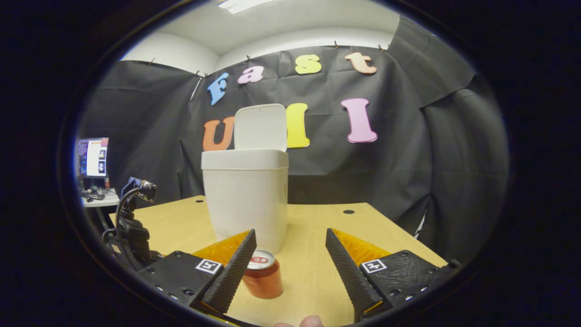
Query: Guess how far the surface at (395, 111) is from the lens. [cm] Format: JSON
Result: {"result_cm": 61.4}
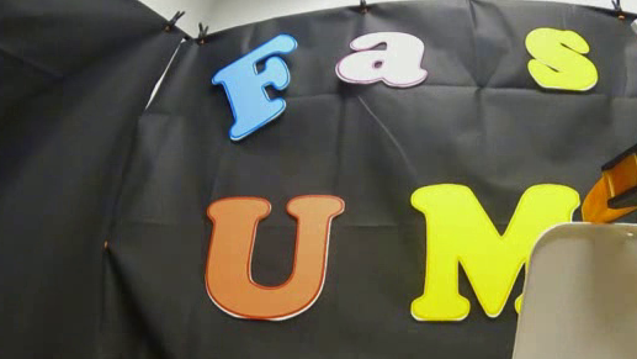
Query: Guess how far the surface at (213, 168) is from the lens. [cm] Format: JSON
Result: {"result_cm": 89.8}
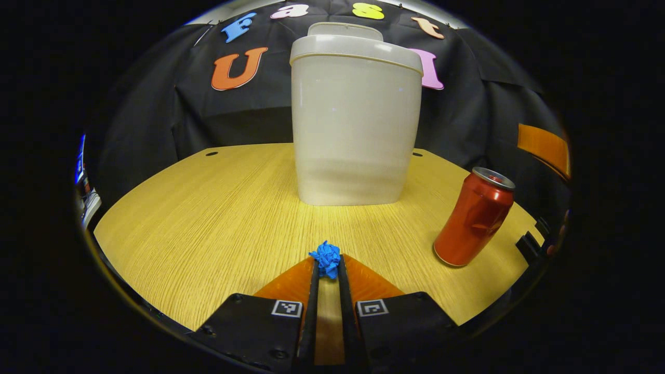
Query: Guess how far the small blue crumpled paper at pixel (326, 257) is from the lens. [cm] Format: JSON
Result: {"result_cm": 13.8}
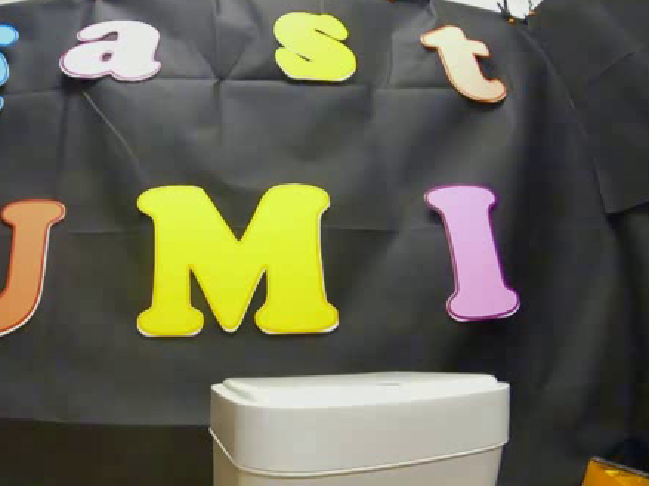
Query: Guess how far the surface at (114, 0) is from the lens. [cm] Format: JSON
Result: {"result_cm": 90.4}
